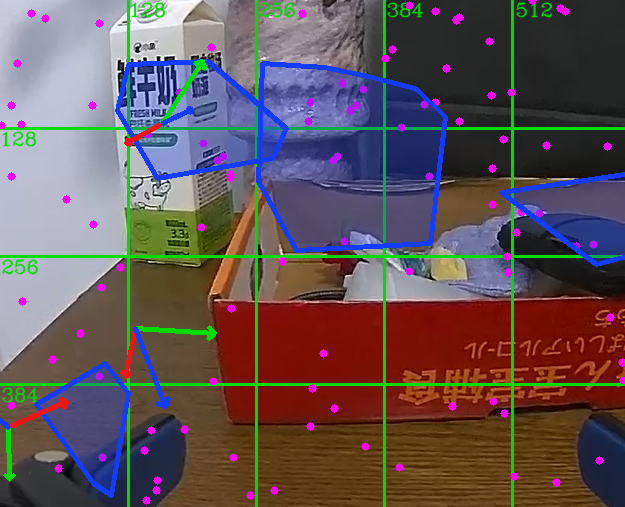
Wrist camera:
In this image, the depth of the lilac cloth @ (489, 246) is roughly 39 cm.
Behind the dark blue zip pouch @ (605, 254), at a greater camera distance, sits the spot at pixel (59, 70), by 41 cm.
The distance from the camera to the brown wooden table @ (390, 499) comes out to 25 cm.
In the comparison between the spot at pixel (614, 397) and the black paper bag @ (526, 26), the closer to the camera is the spot at pixel (614, 397).
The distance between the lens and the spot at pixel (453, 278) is 37 cm.
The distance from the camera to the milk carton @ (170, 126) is 47 cm.
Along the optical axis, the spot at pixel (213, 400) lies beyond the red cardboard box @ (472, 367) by 5 cm.
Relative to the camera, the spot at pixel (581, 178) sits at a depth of 48 cm.
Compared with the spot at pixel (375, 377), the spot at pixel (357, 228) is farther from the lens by 21 cm.
